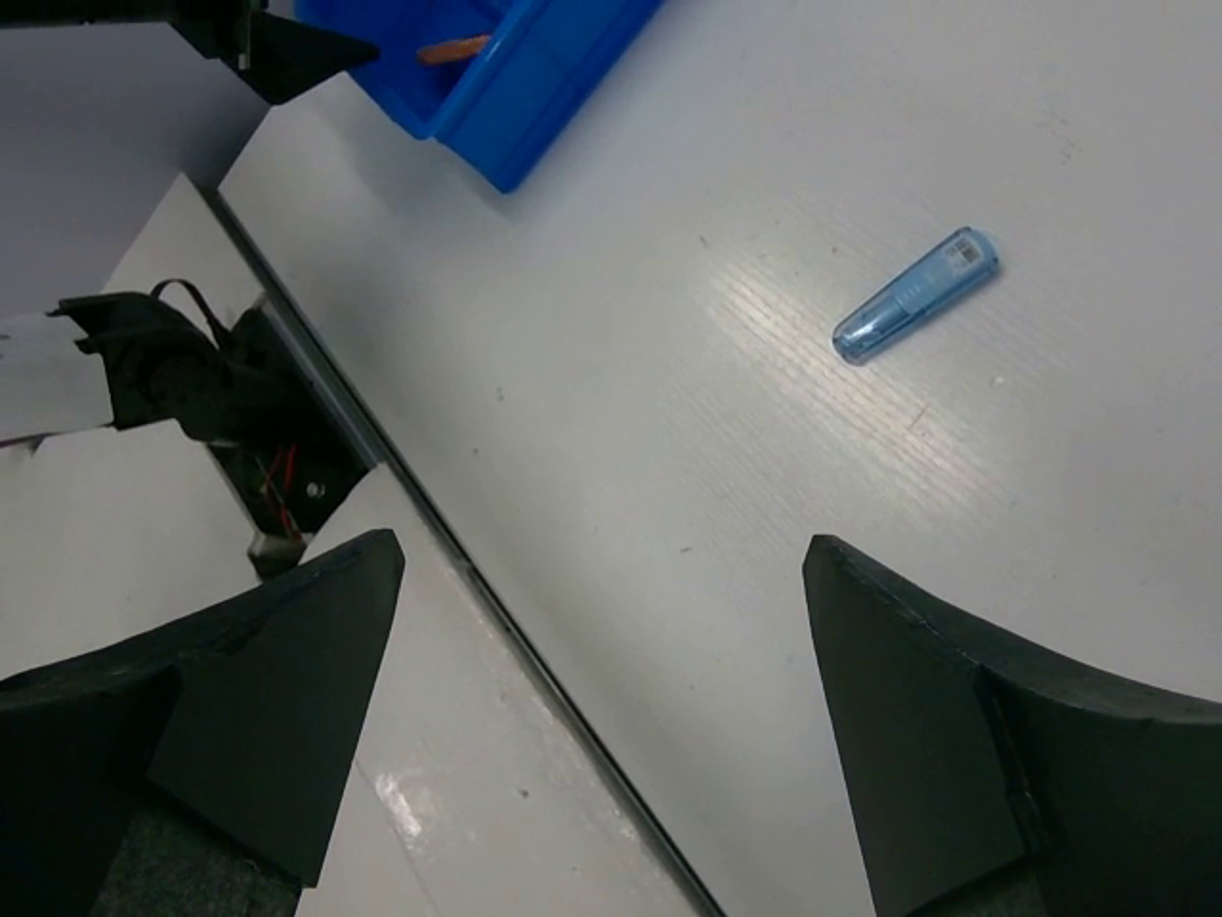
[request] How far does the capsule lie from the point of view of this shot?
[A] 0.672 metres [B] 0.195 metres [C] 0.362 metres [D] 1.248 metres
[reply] C
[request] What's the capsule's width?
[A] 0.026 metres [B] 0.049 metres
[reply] A
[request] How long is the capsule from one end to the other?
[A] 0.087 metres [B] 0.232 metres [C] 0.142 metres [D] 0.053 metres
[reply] A
